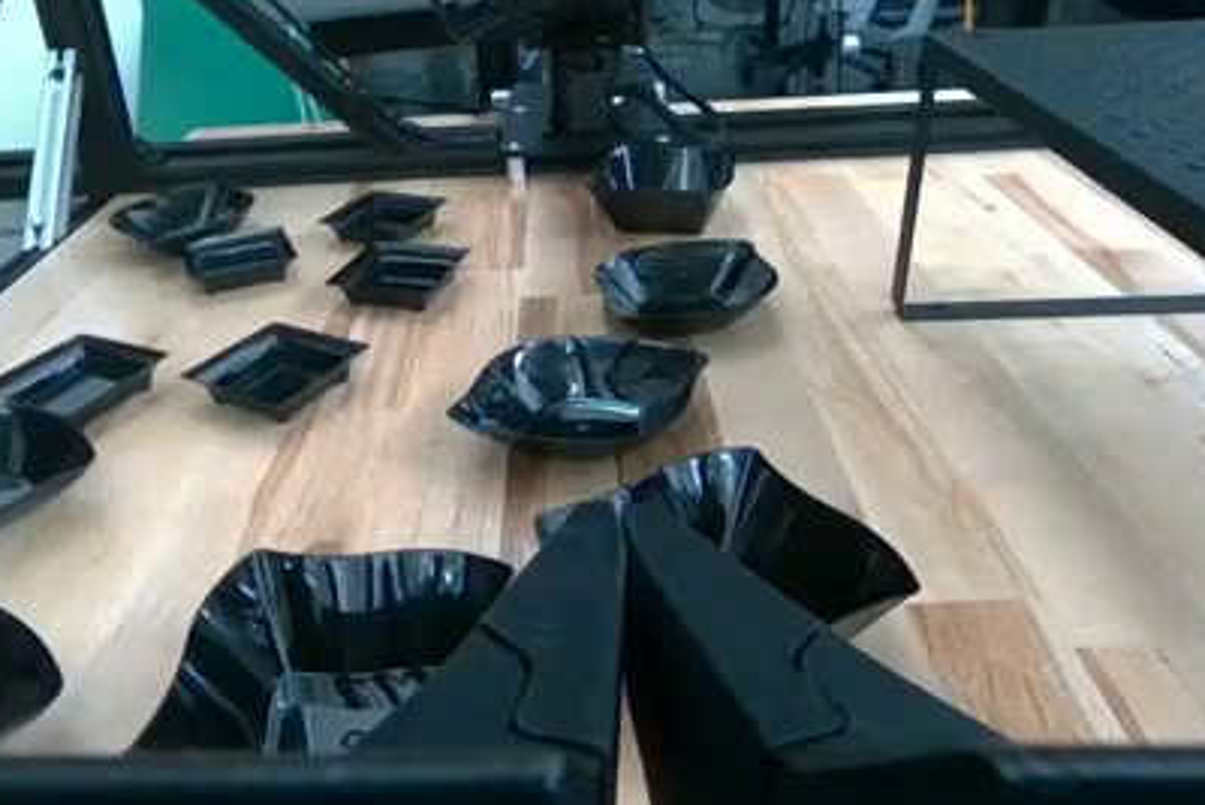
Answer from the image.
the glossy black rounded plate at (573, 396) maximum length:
3.6 inches
